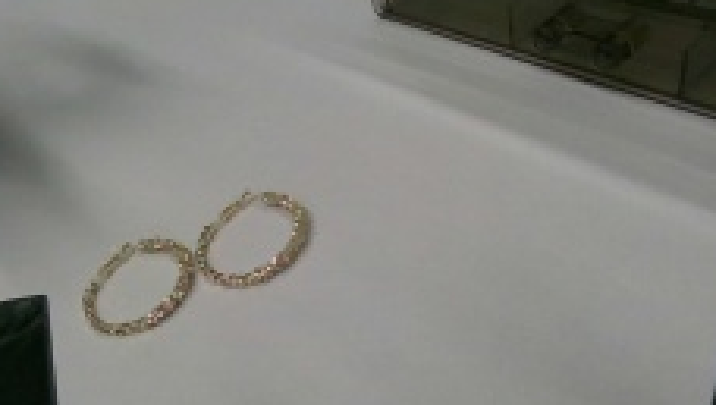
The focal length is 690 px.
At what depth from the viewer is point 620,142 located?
0.240 metres

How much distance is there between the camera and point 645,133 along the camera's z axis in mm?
240

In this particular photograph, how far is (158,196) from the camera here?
11.14 inches

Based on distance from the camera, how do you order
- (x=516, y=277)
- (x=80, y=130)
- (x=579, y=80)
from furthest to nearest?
(x=80, y=130)
(x=579, y=80)
(x=516, y=277)

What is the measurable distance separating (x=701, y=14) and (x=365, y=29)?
6.21 inches

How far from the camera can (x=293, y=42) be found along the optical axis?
349 mm

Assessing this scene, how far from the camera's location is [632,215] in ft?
0.705

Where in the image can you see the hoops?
(183, 262)

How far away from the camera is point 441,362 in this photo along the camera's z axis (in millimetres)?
192

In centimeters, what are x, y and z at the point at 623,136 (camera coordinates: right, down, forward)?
(9.0, -2.2, 24.1)

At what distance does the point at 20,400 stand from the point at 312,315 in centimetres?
14.9

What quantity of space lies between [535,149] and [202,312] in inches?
5.10

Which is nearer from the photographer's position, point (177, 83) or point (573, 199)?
point (573, 199)

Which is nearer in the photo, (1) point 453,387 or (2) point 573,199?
(1) point 453,387

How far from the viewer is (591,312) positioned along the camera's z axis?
0.193m

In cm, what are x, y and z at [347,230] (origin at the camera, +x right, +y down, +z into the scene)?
(-0.4, 1.0, 24.1)

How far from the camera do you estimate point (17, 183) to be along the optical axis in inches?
12.54

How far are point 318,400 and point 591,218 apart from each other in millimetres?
102
